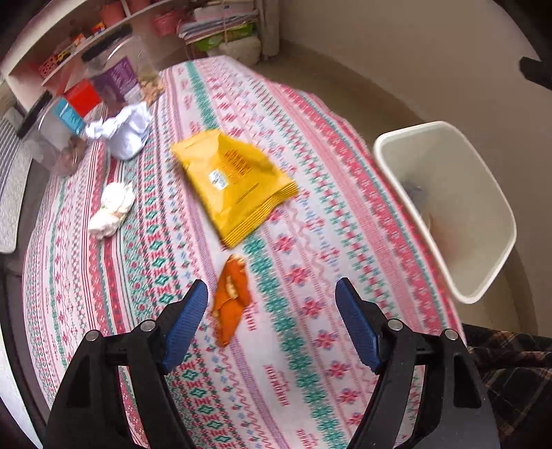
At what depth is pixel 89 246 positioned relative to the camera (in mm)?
192

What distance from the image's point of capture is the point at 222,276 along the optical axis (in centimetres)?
16.5

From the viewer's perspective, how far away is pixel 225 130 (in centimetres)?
22.7

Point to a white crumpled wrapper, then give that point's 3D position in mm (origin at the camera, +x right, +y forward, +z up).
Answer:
(126, 130), at (-194, 212, 132)

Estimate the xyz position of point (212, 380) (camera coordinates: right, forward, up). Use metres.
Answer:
(-0.050, 0.140, -0.126)

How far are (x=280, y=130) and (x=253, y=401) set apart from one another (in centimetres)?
27.3

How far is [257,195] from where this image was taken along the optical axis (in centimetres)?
17.8

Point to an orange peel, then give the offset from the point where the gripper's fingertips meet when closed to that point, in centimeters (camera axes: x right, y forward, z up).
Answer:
(231, 297), offset (-3.1, 2.5, -1.8)

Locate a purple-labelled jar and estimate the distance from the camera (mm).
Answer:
(121, 76), 193 mm

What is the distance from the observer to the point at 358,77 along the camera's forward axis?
572 millimetres

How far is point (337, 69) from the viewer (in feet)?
2.03

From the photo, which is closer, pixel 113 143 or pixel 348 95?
pixel 113 143

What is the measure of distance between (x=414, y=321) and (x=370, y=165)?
0.537 ft

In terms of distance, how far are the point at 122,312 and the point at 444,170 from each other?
51.9cm

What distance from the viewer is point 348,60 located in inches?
21.75

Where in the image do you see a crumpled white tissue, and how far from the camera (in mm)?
(112,211), 178 mm

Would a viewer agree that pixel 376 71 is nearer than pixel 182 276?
No

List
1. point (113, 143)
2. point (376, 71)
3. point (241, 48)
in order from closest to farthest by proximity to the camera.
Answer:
point (113, 143), point (376, 71), point (241, 48)

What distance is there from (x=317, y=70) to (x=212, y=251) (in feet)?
2.94

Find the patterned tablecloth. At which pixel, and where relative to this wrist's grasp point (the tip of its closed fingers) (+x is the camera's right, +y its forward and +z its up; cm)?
(311,221), offset (3.5, 5.5, 4.1)

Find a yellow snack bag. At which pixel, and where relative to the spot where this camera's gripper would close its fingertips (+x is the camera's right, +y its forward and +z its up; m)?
[235,183], offset (-0.034, 0.062, 0.077)

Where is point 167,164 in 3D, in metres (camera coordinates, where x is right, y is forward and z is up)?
(-0.125, 0.225, 0.077)

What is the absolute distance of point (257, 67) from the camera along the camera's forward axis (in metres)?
0.73
